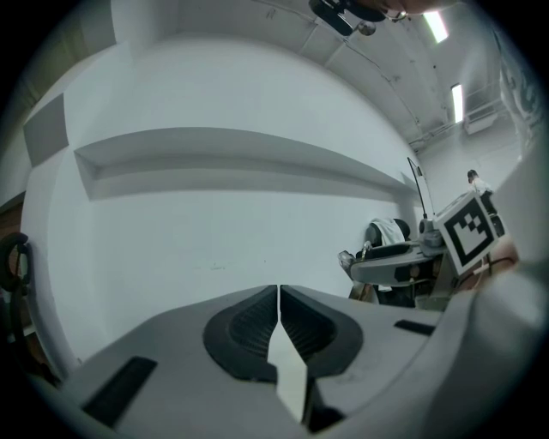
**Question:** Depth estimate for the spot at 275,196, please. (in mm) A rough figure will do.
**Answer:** 560 millimeters

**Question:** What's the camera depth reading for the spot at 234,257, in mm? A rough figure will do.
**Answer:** 451 millimeters

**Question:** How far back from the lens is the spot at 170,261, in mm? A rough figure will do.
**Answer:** 361 millimeters

